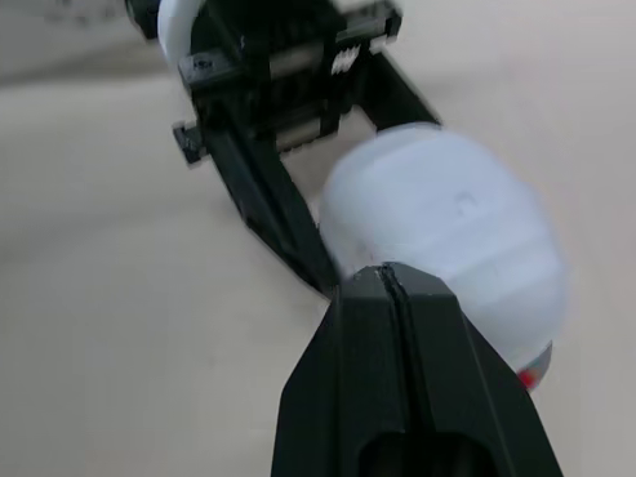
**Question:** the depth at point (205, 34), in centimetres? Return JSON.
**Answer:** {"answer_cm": 15.4}

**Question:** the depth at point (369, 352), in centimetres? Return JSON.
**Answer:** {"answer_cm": 6.5}

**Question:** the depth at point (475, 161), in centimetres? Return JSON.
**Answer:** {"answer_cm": 12.2}

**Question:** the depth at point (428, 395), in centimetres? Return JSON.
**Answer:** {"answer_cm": 6.0}

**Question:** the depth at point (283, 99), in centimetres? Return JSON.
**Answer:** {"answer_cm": 16.7}

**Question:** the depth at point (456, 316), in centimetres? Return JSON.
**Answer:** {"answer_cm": 7.0}

